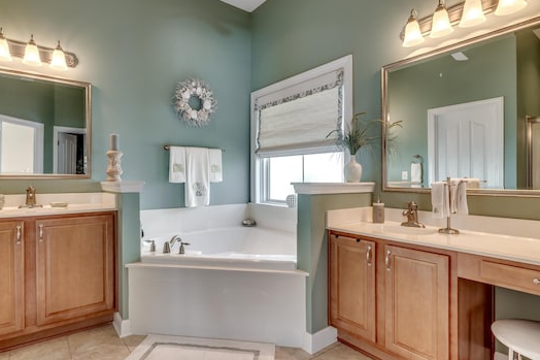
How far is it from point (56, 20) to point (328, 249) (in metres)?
2.97

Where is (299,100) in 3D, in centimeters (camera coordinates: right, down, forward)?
(30, -84, 322)

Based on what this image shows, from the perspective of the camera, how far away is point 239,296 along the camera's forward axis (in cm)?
216

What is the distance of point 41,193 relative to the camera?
2449 millimetres

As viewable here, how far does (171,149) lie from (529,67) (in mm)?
2839

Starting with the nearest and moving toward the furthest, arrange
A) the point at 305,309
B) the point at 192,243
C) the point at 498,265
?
the point at 498,265 → the point at 305,309 → the point at 192,243

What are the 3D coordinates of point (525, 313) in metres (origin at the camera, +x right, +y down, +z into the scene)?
(1.45, 0.76, 1.85)

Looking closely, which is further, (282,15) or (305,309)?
(282,15)

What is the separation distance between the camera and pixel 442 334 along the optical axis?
165 centimetres

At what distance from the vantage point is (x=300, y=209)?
2173 mm

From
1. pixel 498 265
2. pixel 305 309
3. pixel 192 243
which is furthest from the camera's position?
pixel 192 243

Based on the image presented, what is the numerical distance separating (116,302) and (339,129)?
238cm

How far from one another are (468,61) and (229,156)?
8.01ft

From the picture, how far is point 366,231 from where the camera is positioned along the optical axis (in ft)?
6.52

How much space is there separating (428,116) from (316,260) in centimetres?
130

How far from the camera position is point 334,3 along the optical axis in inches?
112

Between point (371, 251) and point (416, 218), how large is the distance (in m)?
0.52

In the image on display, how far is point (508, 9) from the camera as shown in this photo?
5.99 feet

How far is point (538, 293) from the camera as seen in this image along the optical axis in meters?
1.36

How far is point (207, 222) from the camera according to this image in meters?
3.43

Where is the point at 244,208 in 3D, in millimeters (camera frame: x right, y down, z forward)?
(-318, 353, 3741)

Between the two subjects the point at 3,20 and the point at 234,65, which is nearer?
the point at 3,20

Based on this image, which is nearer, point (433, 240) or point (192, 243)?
point (433, 240)
